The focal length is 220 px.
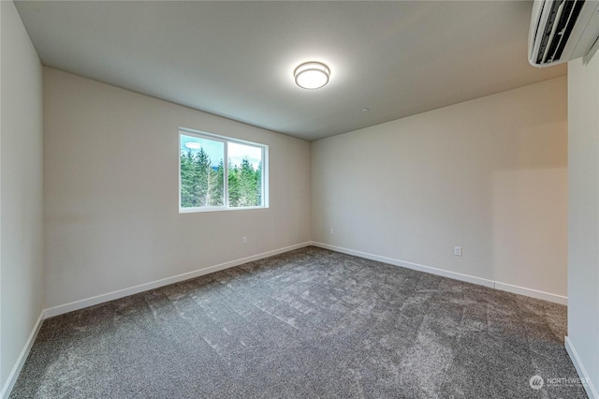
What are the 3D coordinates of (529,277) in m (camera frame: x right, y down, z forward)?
(2.61, 0.89, 2.47)

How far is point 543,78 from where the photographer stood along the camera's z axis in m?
2.31

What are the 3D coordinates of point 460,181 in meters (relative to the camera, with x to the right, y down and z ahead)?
(2.19, -0.25, 2.95)

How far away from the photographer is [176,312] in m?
2.19

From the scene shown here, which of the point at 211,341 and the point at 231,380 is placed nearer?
the point at 231,380

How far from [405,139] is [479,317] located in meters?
2.50

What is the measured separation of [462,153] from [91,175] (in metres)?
4.48

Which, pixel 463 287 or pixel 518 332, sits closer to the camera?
pixel 518 332

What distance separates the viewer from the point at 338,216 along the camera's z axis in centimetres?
443

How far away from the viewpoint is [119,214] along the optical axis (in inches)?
98.1

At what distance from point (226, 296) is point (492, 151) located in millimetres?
3689

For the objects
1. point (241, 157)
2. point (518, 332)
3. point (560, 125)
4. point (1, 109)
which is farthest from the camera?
point (241, 157)

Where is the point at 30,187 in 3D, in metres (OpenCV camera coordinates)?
(-2.16, -0.09, 1.75)

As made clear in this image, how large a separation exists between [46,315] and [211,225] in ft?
5.84

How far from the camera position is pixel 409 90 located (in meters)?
2.57

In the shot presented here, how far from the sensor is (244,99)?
110 inches

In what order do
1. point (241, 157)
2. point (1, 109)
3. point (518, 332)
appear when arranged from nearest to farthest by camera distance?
point (1, 109) → point (518, 332) → point (241, 157)

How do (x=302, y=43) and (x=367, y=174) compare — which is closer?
(x=302, y=43)

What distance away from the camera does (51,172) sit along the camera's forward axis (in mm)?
2117

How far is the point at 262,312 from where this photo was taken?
2191 mm

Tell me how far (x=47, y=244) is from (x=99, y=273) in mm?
525

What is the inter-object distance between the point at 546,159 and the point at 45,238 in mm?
5203

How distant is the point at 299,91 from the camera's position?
2590 millimetres
